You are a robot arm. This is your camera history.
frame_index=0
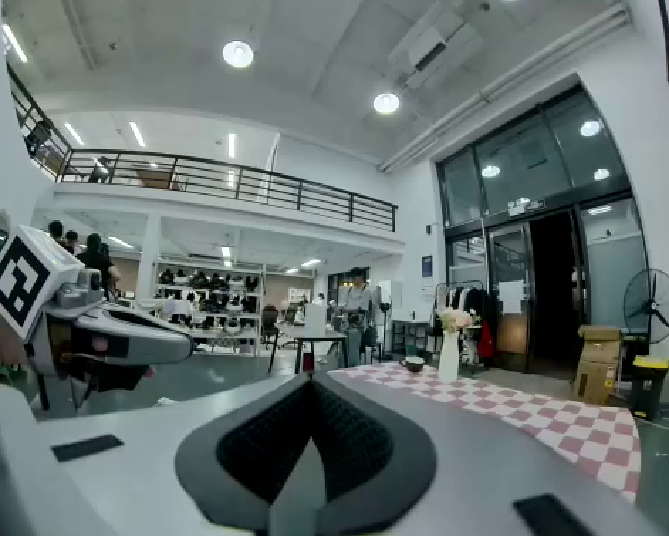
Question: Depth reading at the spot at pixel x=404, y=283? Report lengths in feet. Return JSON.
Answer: {"result_ft": 16.4}

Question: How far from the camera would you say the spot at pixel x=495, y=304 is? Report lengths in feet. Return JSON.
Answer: {"result_ft": 11.0}

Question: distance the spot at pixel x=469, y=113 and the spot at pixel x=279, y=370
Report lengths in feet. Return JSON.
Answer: {"result_ft": 19.1}

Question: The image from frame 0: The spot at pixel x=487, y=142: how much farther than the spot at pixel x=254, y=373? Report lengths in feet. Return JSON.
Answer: {"result_ft": 2.5}

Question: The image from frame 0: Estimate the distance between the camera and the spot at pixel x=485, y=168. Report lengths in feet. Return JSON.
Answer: {"result_ft": 12.2}

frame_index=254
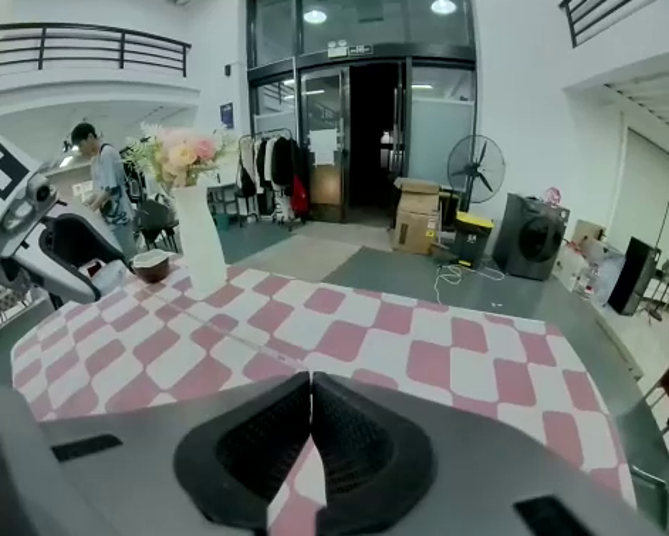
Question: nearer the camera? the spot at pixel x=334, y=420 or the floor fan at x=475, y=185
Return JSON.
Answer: {"result": "spot at pixel x=334, y=420"}

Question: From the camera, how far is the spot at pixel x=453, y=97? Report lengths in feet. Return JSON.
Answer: {"result_ft": 7.5}

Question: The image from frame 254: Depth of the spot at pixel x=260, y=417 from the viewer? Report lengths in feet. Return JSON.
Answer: {"result_ft": 0.2}

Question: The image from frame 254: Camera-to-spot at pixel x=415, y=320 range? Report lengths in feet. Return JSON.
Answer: {"result_ft": 1.2}

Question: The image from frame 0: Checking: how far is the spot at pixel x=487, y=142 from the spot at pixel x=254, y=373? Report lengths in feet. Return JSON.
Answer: {"result_ft": 19.7}

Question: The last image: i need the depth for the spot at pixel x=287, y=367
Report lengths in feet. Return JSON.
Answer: {"result_ft": 0.9}

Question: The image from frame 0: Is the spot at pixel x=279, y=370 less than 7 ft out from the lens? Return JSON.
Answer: {"result": false}

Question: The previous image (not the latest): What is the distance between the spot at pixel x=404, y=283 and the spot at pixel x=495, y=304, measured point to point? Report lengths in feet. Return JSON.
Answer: {"result_ft": 6.7}

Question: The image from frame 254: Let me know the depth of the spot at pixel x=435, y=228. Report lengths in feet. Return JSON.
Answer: {"result_ft": 7.7}

